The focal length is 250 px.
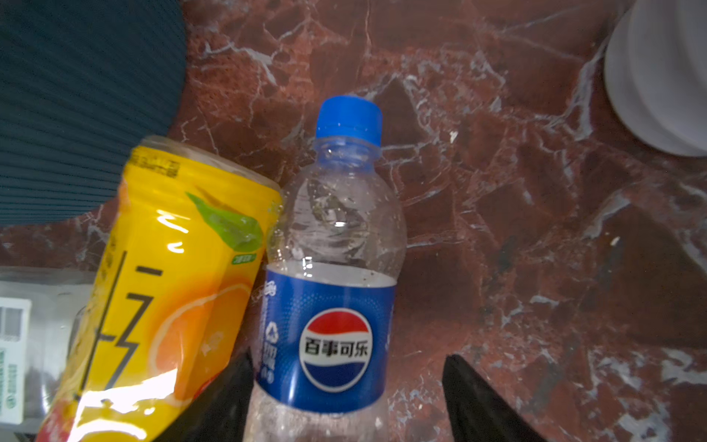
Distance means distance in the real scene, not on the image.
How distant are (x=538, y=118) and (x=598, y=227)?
0.214 ft

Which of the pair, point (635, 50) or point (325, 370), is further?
point (635, 50)

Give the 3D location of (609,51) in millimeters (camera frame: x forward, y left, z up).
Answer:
(141, -138, 86)

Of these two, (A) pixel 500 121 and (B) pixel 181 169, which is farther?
(A) pixel 500 121

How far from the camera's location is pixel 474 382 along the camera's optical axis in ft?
0.253

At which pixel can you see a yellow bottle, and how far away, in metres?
(170,287), 0.092 metres

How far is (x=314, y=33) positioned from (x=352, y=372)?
0.172m

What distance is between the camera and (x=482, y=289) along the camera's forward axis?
5.61 inches

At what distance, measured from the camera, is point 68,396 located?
8.7 centimetres

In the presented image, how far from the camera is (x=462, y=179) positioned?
14.6cm

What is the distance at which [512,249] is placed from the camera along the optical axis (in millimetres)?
143

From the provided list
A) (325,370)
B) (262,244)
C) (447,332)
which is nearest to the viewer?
(325,370)

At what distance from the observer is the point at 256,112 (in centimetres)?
15.2

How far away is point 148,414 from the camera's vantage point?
0.092 metres

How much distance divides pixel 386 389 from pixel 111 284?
13.8 cm

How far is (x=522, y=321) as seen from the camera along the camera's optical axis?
141mm

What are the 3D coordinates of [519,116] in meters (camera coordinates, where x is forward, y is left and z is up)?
(0.146, -0.094, 0.056)

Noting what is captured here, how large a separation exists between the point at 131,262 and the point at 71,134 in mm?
70

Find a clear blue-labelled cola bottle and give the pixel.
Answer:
(336, 229)
